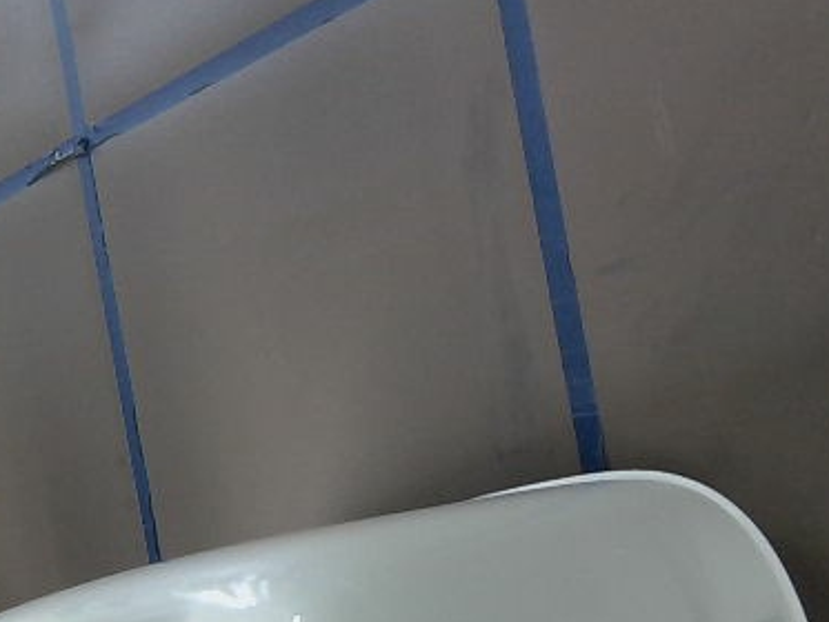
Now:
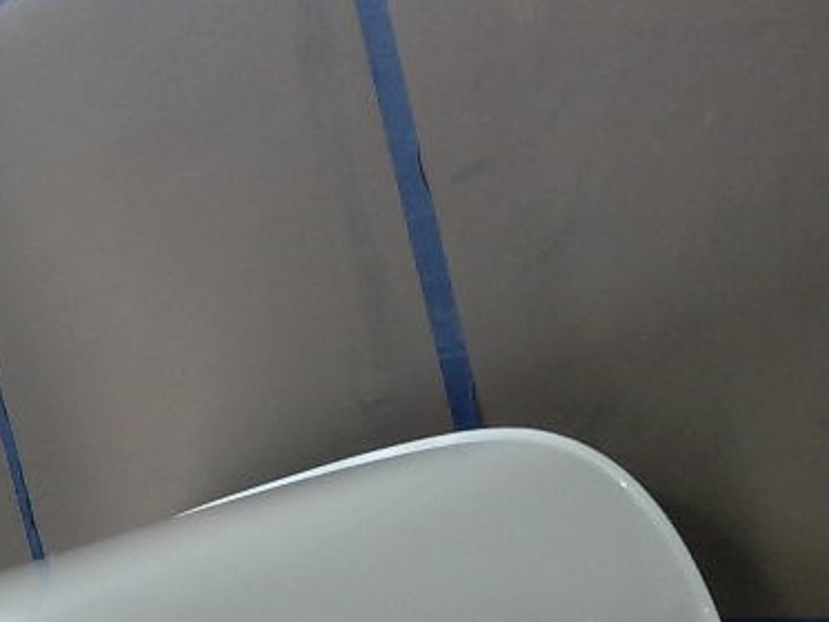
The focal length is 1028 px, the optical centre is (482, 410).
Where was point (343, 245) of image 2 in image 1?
[492, 320]
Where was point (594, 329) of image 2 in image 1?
[713, 398]
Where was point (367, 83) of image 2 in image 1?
[525, 192]
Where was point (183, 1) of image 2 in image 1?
[360, 114]
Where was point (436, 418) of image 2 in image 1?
[568, 466]
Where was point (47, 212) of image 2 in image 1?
[206, 278]
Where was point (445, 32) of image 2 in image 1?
[598, 158]
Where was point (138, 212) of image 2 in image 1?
[298, 283]
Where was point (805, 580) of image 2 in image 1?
out of view
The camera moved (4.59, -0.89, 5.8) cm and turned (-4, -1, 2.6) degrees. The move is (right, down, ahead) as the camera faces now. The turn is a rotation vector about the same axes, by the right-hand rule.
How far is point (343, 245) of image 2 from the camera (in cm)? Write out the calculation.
Same point in image 1: (492, 320)
Lens distortion: small
Corrected for the turn = (492, 320) rotated by (4, 1, -2.6) degrees = (504, 246)
Disparity in x = 504 - 343 = 161 px
Pixels from centre = 504 - 482 = 22 px
Depth = (focal length * move right - pixels from centre * move ahead) / disparity = (1028 * 4.59 - 22 * 5.8) / 161 = (4718.52 - 127.6) / 161 = 4590.92 / 161 = 28.5 cm
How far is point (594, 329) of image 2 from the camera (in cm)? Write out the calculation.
Same point in image 1: (713, 398)
Lens distortion: small
Corrected for the turn = (713, 398) rotated by (4, 1, -2.6) degrees = (730, 315)
Disparity in x = 730 - 594 = 136 px
Pixels from centre = 730 - 482 = 248 px
Depth = (focal length * move right - pixels from centre * move ahead) / disparity = (1028 * 4.59 - 248 * 5.8) / 136 = (4718.52 - 1438.4) / 136 = 3280.12 / 136 = 24.1 cm
